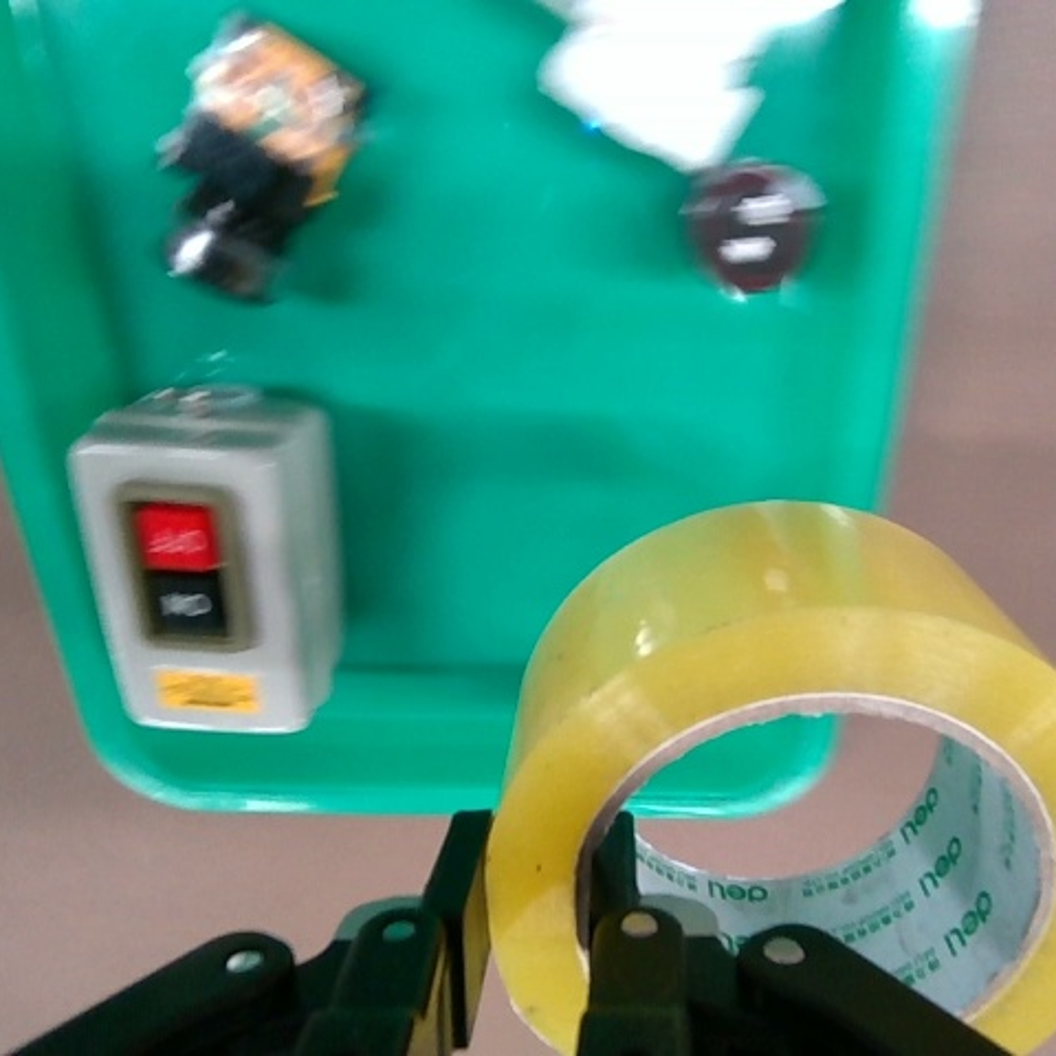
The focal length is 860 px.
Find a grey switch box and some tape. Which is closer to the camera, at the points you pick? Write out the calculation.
Grey switch box: pixel (207, 562), depth ~ 23.6 cm
Tape: pixel (832, 639), depth ~ 12.0 cm
Compare the depths: 12.0 < 23.6
Closer to the camera: tape
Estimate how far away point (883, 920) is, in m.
0.172
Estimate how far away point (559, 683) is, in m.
0.136
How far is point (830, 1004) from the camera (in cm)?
9.8
